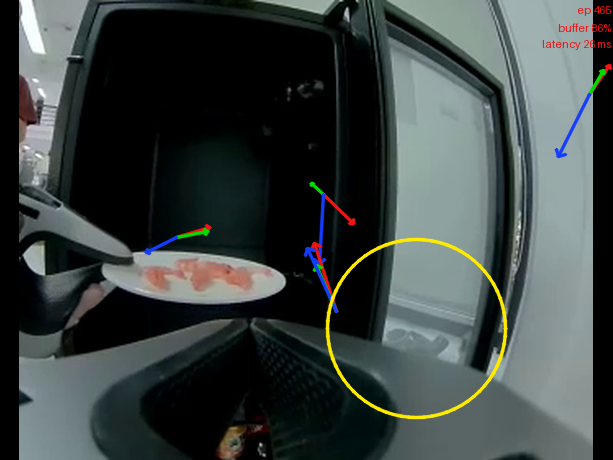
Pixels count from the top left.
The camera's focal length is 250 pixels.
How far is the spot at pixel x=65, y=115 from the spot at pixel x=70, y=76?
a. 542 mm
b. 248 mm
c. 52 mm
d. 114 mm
c
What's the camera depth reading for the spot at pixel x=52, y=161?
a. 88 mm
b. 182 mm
b
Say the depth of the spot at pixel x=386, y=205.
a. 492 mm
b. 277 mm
b
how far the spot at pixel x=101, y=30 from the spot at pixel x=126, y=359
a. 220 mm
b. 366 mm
b
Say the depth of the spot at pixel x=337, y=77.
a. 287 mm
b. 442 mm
a
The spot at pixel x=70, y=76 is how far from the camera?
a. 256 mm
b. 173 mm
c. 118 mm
b
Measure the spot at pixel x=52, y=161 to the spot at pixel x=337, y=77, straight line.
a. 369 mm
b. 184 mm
a
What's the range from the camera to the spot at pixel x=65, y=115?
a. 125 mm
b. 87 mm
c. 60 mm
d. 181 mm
d
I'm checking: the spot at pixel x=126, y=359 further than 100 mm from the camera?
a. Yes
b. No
b
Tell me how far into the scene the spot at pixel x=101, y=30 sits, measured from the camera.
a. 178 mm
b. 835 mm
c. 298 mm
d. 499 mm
a
